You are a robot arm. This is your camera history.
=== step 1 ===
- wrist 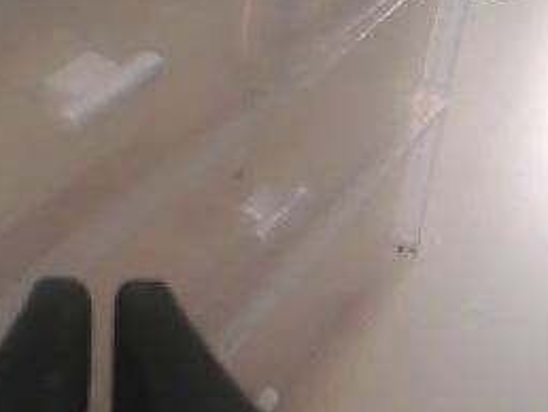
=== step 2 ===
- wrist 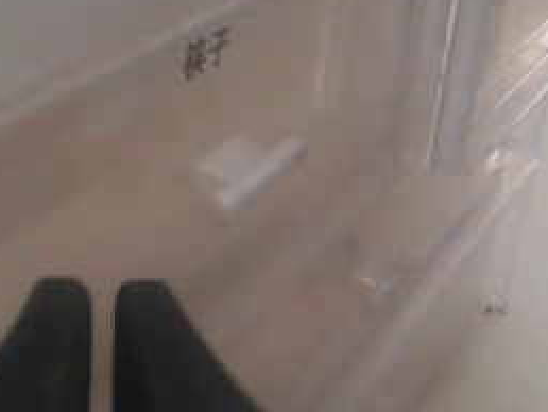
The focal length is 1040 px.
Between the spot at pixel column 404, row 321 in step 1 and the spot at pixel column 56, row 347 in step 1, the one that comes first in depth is the spot at pixel column 56, row 347 in step 1.
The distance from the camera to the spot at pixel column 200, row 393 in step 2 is 3.5 inches.
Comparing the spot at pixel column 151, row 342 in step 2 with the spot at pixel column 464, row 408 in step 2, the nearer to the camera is the spot at pixel column 151, row 342 in step 2.
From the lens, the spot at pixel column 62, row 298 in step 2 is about 4.3 inches away.
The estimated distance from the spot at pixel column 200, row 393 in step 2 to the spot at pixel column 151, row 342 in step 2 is 0.4 inches.
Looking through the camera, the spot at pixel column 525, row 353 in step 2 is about 17.8 inches away.
